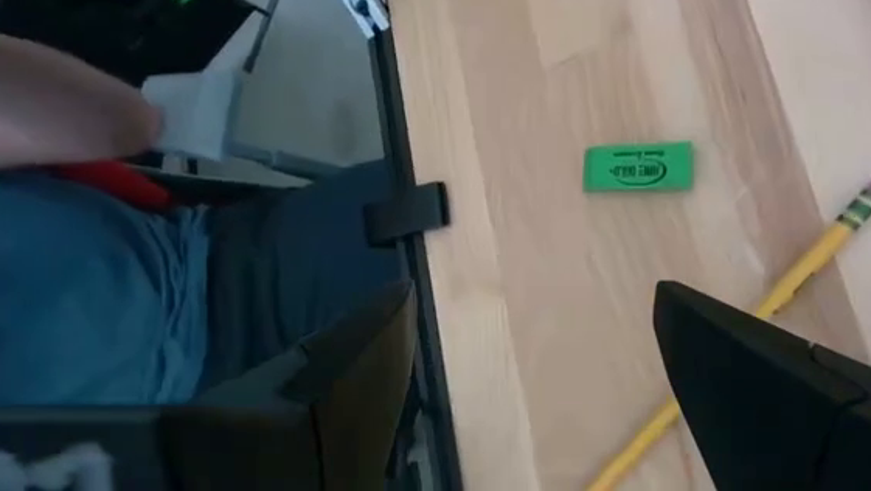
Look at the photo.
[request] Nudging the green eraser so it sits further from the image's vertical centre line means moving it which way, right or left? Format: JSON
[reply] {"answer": "right"}
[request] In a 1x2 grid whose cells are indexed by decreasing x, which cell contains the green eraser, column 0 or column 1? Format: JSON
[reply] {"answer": "column 0"}
